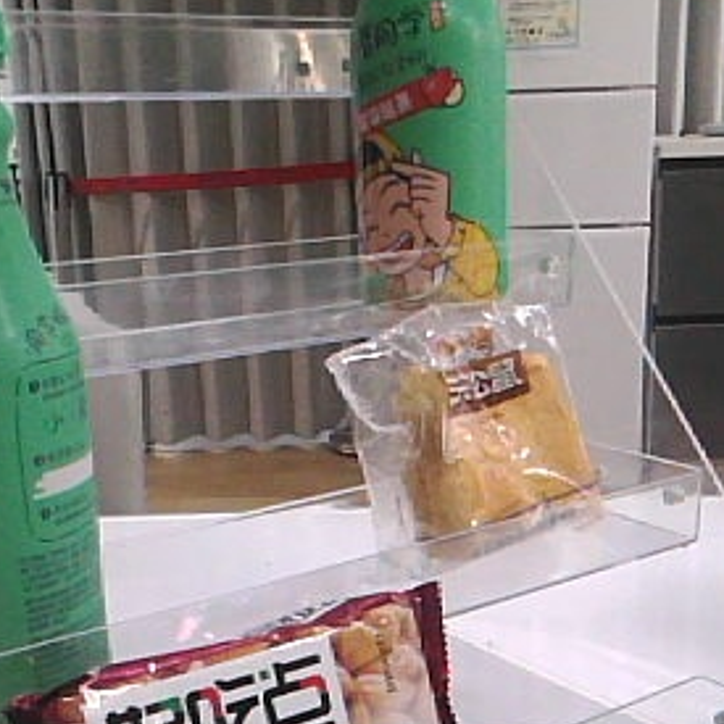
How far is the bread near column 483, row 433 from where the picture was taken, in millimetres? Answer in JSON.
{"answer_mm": 504}
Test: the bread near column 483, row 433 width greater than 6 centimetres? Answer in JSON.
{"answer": true}
